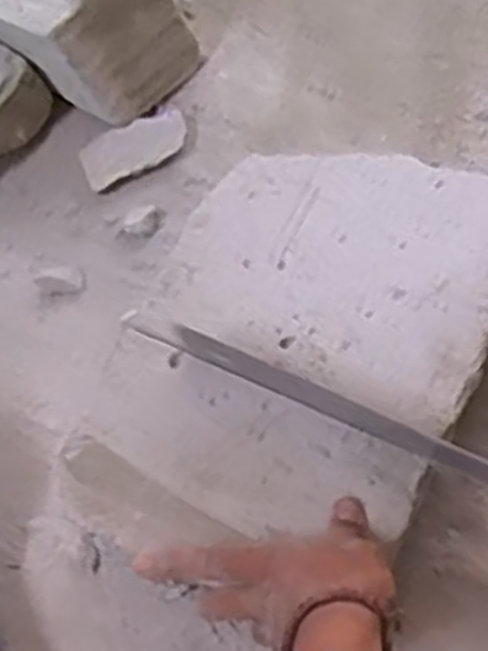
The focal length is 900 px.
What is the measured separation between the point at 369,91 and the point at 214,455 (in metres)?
0.338

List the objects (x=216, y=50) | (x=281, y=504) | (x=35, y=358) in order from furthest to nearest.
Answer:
(x=216, y=50), (x=35, y=358), (x=281, y=504)

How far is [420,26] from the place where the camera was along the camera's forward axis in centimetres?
72.8

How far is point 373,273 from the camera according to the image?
1.830 feet

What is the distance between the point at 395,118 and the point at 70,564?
1.331 ft

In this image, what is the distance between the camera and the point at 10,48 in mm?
703

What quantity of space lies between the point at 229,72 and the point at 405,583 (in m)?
0.415

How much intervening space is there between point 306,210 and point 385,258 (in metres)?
0.058

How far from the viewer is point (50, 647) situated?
23.48 inches

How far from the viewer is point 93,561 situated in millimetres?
611

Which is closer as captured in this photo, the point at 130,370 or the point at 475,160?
the point at 130,370

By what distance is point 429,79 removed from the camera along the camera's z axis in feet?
2.340

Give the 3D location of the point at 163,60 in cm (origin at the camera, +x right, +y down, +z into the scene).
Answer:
(-5.7, -19.3, 70.6)

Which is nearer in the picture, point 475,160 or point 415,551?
point 415,551

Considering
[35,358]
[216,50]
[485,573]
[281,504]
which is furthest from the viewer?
[216,50]

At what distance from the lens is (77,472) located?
53.8cm

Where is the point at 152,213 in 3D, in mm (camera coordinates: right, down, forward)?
(-67, -82, 700)

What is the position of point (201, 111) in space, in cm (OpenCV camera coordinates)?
(-3.0, -16.3, 72.9)

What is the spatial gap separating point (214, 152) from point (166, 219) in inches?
2.54

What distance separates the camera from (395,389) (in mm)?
533

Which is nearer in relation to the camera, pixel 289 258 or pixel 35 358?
pixel 289 258

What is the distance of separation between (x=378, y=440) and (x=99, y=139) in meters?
0.337

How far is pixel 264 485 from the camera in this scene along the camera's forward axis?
522mm
